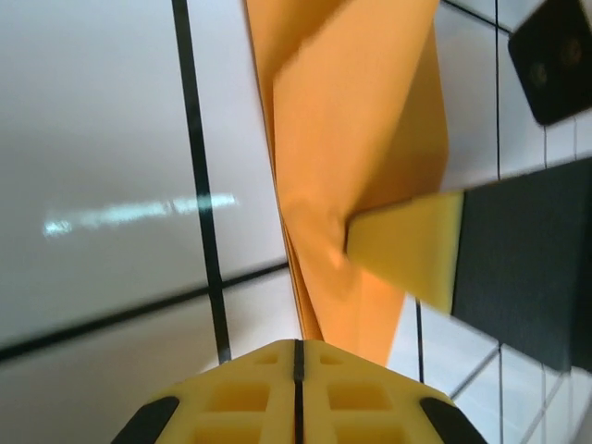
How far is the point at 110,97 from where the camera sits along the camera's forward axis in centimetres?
7.7

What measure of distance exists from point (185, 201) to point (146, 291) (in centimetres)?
2.3

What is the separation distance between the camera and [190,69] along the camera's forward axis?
0.088 metres

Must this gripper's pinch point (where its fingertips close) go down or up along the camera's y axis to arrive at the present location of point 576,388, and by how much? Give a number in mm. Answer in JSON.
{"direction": "down", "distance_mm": 152}

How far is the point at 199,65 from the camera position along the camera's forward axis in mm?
90

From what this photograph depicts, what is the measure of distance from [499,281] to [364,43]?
7.8 centimetres

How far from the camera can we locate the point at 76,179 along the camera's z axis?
7.4cm

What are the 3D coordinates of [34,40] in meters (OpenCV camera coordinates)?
(-0.049, -0.034, 0.068)

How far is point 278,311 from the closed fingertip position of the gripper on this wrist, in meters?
0.020

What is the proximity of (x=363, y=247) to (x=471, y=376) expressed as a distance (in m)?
0.147

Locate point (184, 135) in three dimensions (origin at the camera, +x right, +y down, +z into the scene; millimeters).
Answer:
(-27, -21, 88)

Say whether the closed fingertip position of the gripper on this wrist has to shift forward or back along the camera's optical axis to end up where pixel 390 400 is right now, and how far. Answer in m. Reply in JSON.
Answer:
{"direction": "back", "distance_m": 0.030}

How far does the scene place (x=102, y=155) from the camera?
7.6 cm

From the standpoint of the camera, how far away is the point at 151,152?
0.273ft

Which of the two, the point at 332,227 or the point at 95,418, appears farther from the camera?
the point at 332,227

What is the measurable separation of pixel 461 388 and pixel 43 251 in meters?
0.212

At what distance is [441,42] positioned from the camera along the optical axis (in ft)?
0.555

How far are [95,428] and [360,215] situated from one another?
9.8cm

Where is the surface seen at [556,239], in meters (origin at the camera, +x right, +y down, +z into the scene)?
(0.068, 0.004, 0.094)

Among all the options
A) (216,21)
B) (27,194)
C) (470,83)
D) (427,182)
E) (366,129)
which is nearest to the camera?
(27,194)

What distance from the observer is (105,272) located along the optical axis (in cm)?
7.8

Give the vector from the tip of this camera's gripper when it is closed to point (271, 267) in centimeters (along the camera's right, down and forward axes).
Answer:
(-0.8, -2.1, 1.5)

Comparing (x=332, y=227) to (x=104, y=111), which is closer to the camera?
(x=104, y=111)

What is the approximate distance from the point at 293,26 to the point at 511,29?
0.193 meters

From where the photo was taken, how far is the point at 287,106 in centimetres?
10.6

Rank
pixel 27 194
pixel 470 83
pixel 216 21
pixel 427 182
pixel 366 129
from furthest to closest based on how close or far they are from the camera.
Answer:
pixel 470 83 > pixel 427 182 > pixel 366 129 > pixel 216 21 > pixel 27 194

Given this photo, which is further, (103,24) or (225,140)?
(225,140)
